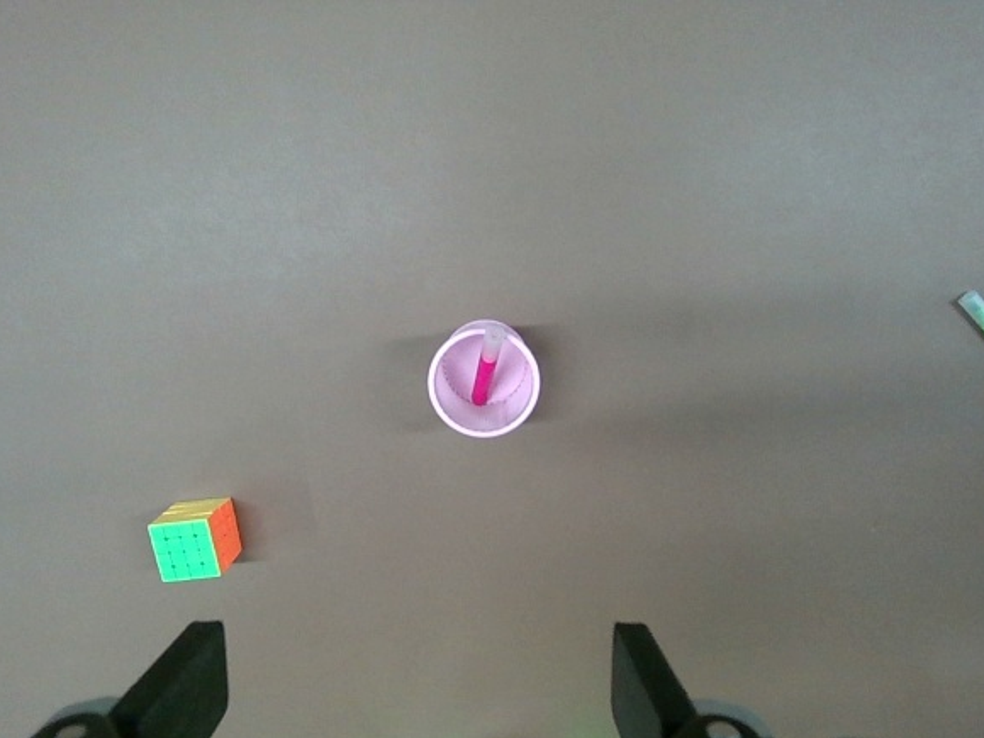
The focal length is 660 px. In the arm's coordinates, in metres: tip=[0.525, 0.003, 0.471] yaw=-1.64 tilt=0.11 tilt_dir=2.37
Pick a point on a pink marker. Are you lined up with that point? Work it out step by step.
Pink marker: pixel (496, 335)
Where the gripper would land: (483, 397)
Offset right in the image ≈ 0.014 m
Offset up in the image ≈ 0.063 m
Image right, in the arm's axes = (cos(yaw), sin(yaw)) = (cos(-1.64), sin(-1.64)) = (-0.069, -0.998)
Image up, in the arm's axes = (-sin(yaw), cos(yaw)) = (0.998, -0.069)
Move = offset right × image right + offset up × image up = 0.014 × (-0.069, -0.998) + 0.063 × (0.998, -0.069) = (0.062, -0.018) m
Target = tip + move = (0.525, 0.003) + (0.062, -0.018) = (0.587, -0.015) m
Distance to move = √(0.062² + (-0.018)²) = 0.065 m
Lined up (within 0.02 m)? 0.065 ≥ 0.02, so no
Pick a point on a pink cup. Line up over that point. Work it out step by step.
Pink cup: pixel (496, 414)
Where the gripper would land: (483, 397)
Offset right in the image ≈ 0.012 m
Offset up in the image ≈ -0.011 m
Image right, in the arm's axes = (cos(yaw), sin(yaw)) = (cos(-1.64), sin(-1.64)) = (-0.069, -0.998)
Image up, in the arm's axes = (-sin(yaw), cos(yaw)) = (0.998, -0.069)
Move = offset right × image right + offset up × image up = 0.012 × (-0.069, -0.998) + (-0.011) × (0.998, -0.069) = (-0.012, -0.011) m
Target = tip + move = (0.525, 0.003) + (-0.012, -0.011) = (0.513, -0.008) m
Distance to move = √((-0.012)² + (-0.011)²) = 0.016 m
Already lined up (within 0.02 m)? 0.016 < 0.02, so yes
